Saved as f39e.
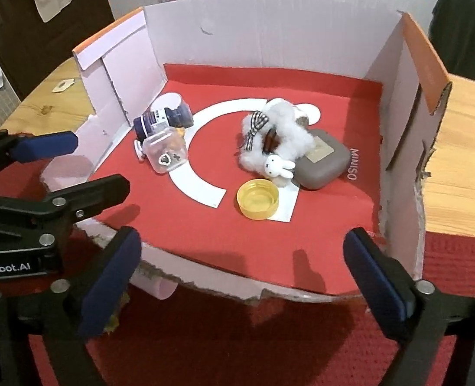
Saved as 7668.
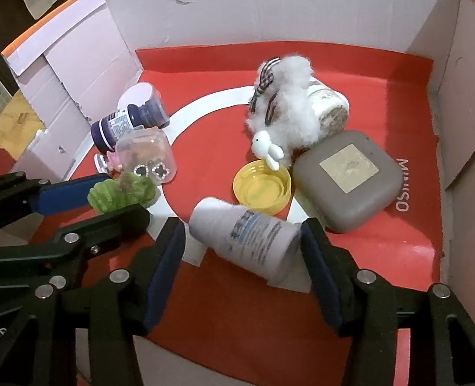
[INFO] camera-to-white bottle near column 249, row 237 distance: 0.102 metres
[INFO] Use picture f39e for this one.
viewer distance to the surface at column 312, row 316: 0.152 metres
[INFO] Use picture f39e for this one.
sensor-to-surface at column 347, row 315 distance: 0.148 metres
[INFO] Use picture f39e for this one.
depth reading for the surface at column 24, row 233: 0.087 metres
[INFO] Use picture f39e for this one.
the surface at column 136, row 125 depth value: 0.240 metres
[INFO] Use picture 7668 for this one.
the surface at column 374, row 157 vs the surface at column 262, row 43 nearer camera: The surface at column 374, row 157
